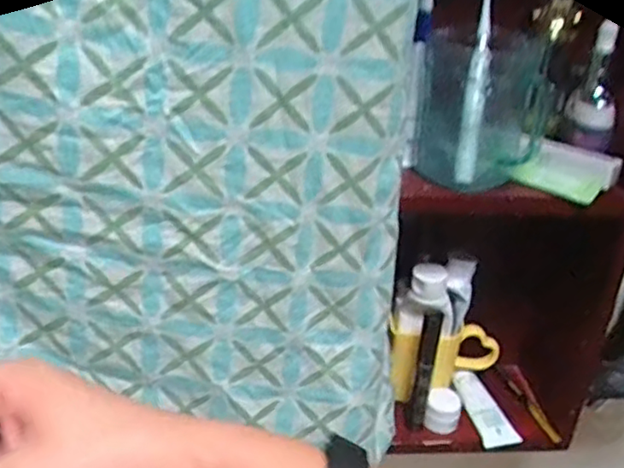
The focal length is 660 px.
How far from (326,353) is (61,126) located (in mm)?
244

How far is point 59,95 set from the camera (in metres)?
0.401

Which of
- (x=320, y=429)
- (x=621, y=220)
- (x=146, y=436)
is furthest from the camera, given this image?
(x=621, y=220)

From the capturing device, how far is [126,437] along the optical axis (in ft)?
0.954

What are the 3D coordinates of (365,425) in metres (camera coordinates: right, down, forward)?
(0.042, 0.151, 0.518)

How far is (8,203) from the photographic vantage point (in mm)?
435

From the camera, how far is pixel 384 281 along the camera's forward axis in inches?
19.11

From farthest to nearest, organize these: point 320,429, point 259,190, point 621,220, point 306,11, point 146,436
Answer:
point 621,220 → point 320,429 → point 259,190 → point 306,11 → point 146,436

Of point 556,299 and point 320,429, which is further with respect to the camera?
point 556,299

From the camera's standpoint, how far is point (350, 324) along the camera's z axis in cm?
49.1

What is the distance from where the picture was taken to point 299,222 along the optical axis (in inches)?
17.56

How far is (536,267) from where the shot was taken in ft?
2.194

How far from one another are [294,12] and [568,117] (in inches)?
12.55

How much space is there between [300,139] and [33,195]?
0.587 feet

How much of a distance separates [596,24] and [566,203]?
15.4 cm

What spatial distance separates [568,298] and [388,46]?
0.375m

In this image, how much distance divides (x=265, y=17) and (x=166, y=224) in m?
0.150

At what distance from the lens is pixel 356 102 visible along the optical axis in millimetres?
419

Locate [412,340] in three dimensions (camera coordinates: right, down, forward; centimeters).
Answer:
(9.9, 10.5, 64.9)

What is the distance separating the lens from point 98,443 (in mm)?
284

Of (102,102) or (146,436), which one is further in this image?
(102,102)

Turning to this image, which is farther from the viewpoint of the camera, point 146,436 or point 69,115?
point 69,115

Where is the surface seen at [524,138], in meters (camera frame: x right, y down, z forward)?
(0.170, -0.076, 0.527)
